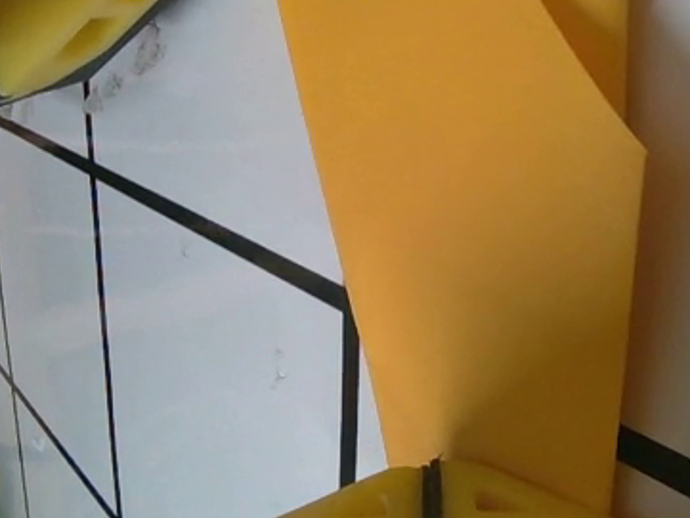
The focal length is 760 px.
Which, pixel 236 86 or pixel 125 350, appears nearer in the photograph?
pixel 236 86

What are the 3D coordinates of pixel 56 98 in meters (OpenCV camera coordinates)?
(-0.072, -0.040, 0.194)

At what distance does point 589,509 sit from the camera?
77mm

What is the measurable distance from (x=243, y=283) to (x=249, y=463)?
1.41 inches

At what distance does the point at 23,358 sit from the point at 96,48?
18.2 cm

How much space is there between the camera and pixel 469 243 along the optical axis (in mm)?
82

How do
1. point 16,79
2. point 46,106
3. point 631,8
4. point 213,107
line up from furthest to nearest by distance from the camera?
point 46,106, point 213,107, point 16,79, point 631,8

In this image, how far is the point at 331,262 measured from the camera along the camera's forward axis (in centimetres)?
11.1

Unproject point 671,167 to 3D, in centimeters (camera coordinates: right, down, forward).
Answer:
(2.9, -0.8, 6.5)

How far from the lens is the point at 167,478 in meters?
0.181

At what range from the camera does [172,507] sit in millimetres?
181

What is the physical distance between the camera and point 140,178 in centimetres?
16.0

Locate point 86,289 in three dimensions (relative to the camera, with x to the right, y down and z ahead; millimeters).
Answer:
(-66, 8, 202)

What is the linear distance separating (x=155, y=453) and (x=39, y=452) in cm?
11.4

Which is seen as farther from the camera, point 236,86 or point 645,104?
point 236,86

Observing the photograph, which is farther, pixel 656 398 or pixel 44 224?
pixel 44 224

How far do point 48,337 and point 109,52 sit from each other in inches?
5.53

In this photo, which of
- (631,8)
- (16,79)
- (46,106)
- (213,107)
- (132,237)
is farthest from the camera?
(46,106)

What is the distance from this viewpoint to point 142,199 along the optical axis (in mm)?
163

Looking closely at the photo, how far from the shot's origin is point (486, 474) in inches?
3.32

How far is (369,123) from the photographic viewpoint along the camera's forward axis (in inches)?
3.60

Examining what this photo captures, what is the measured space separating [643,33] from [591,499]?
0.047m
